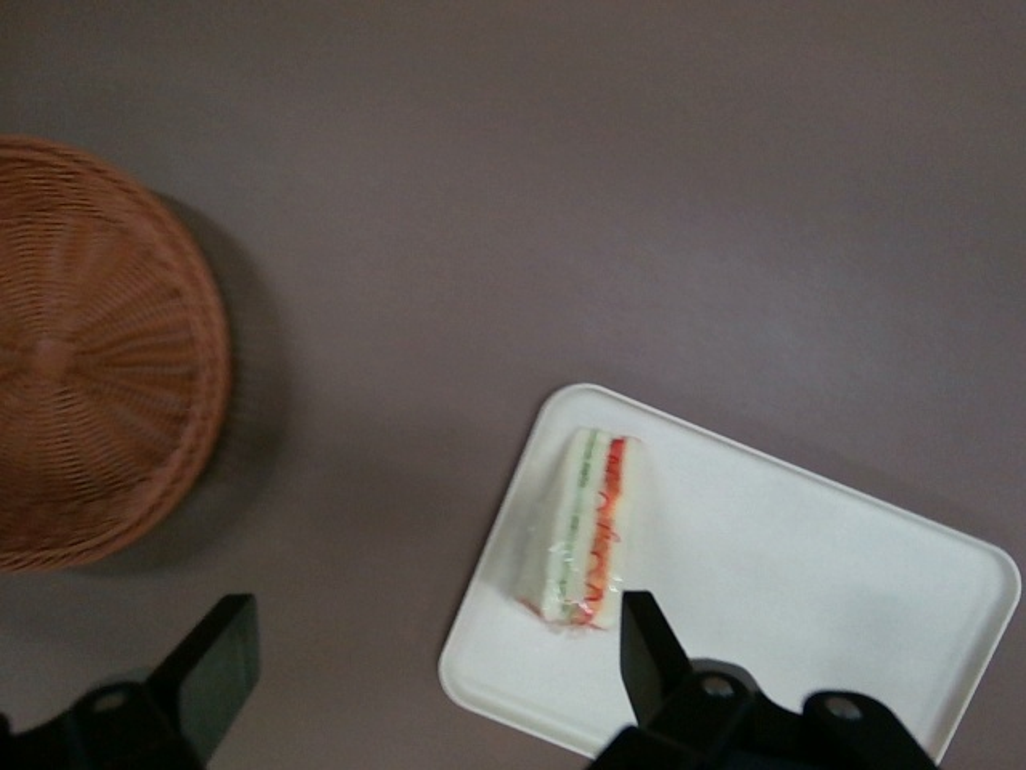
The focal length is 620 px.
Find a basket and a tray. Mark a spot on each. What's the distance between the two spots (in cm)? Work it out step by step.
Basket: pixel (90, 352), depth: about 45.9 cm
Tray: pixel (802, 563), depth: about 46.1 cm
Difference across the image: about 55.3 cm
Depth difference = 46.1 - 45.9 = 0.2 cm
Total distance = sqrt(difference across the image^2 + depth difference^2) = sqrt(55.3^2 + 0.2^2) = 55.3 cm
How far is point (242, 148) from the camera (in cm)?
45.6
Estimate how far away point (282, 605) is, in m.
0.48
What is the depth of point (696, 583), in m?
0.47
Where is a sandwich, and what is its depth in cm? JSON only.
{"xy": [584, 526], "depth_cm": 45.6}
